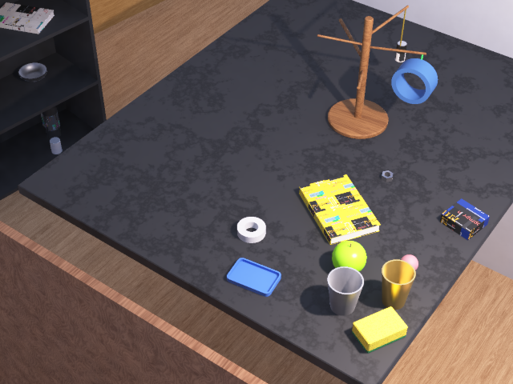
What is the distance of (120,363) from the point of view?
173.6 centimetres

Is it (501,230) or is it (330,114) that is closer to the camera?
(330,114)

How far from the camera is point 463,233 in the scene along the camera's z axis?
6.440ft

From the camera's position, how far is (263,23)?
2618 mm

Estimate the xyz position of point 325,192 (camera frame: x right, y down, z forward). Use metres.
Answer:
(0.165, 0.001, 2.046)

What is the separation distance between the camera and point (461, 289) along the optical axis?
2.963m

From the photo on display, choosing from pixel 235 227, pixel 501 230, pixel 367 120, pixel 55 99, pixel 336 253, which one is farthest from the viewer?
pixel 55 99

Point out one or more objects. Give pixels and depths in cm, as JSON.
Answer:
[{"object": "box", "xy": [464, 219], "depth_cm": 197.4}, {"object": "book", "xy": [338, 210], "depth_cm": 200.3}]

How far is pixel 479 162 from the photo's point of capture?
216.3cm

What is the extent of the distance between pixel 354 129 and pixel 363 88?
0.358 ft

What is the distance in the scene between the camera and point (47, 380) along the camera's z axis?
2053mm

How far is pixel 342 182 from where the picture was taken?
2073mm

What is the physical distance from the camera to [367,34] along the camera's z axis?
208.5 cm

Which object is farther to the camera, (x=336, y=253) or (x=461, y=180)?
(x=461, y=180)

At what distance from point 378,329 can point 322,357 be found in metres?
0.127

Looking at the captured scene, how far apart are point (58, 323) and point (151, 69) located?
2239 mm

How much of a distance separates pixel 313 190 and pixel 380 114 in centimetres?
36.1

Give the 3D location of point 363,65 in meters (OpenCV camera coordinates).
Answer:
(0.266, -0.316, 2.146)
